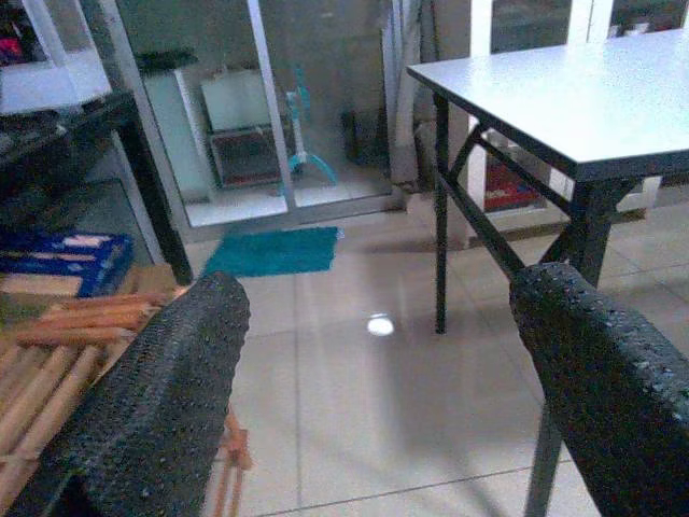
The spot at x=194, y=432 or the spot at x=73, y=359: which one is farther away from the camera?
the spot at x=73, y=359

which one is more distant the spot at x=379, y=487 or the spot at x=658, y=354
the spot at x=379, y=487

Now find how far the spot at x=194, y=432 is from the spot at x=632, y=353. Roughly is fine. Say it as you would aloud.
seventy millimetres

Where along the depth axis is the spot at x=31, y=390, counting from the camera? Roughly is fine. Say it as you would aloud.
five hundred fifty-five millimetres

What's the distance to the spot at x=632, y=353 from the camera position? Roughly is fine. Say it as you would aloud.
sixty-six millimetres

